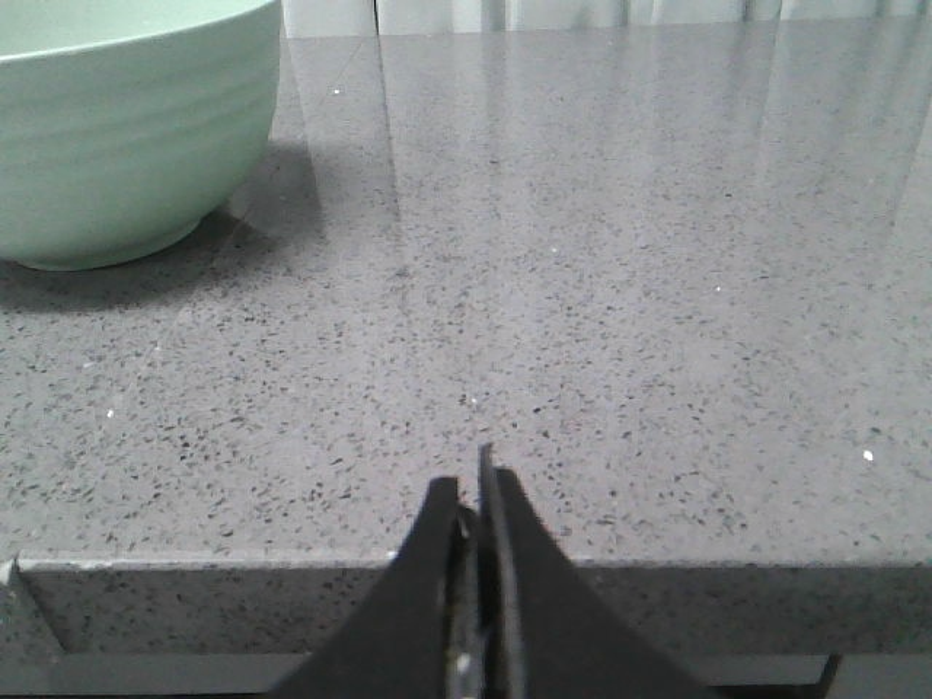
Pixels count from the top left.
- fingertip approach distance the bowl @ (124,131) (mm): 159
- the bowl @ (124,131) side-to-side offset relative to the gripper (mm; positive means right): -120
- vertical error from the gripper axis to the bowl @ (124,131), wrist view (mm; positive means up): 48
